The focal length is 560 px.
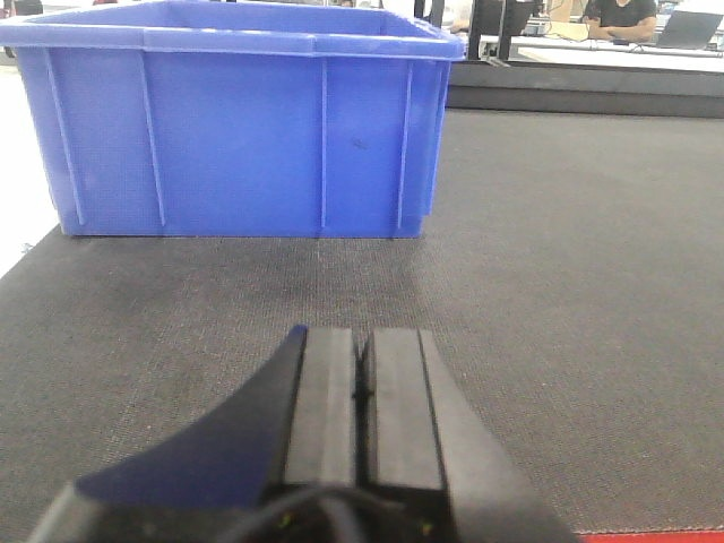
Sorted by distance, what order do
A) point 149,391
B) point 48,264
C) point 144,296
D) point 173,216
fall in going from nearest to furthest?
point 149,391 → point 144,296 → point 48,264 → point 173,216

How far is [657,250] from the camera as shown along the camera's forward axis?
1.690 ft

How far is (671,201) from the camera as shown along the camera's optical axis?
2.092 ft

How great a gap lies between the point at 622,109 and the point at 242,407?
1.13 m

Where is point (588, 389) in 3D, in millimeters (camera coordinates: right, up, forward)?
(138, -83, 329)

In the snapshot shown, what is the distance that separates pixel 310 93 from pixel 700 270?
35.9cm

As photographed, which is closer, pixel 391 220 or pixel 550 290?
pixel 550 290

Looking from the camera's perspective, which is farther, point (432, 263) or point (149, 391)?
point (432, 263)

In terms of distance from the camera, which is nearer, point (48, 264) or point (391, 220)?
point (48, 264)

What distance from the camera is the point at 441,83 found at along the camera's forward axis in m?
0.45

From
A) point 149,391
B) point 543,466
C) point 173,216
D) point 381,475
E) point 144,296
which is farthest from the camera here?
point 173,216

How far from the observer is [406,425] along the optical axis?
3.56 inches

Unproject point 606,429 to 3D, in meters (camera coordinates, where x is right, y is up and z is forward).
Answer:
(0.135, -0.097, 0.300)

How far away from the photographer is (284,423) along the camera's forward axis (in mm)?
86

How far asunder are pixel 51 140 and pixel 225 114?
0.444ft

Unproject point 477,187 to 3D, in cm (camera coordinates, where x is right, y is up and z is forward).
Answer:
(14.6, 6.8, 65.1)

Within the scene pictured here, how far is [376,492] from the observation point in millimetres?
74

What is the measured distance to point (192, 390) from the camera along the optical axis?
12.25 inches

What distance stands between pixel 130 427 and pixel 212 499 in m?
0.24

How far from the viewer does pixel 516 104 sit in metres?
1.04

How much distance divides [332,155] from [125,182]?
0.17m

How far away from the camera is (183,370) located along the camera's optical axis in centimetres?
32.6

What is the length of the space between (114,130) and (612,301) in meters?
0.40
